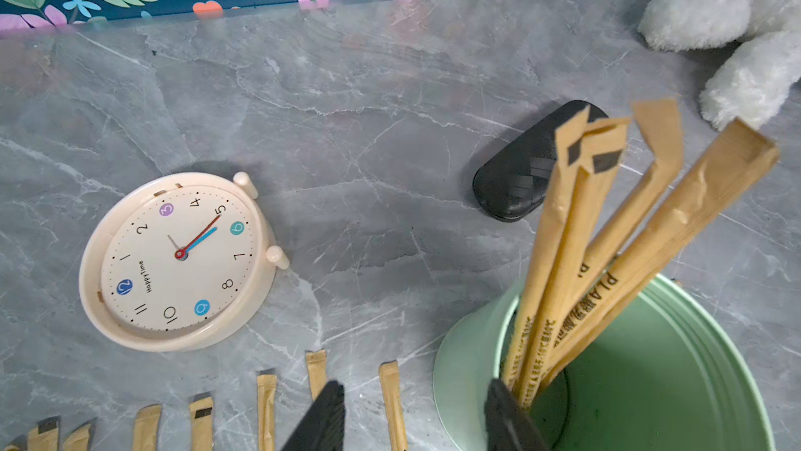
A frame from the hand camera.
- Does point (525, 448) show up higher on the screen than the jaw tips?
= no
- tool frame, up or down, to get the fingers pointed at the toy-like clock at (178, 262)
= down
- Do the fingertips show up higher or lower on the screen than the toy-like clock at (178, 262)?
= lower
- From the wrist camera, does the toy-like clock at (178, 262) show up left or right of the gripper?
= left
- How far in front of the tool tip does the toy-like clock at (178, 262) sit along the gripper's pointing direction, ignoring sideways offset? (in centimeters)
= 14.3
